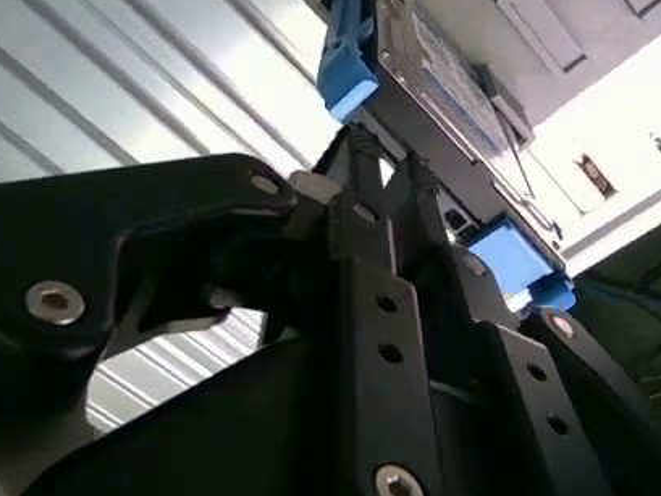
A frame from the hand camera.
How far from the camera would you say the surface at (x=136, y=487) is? 2.5 in
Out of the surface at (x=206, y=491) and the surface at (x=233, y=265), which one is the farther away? the surface at (x=233, y=265)
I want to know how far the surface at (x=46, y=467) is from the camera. 2.6 in
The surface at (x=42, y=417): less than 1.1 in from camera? no
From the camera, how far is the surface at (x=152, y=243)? 3.6 in
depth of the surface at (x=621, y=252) 52.2 in
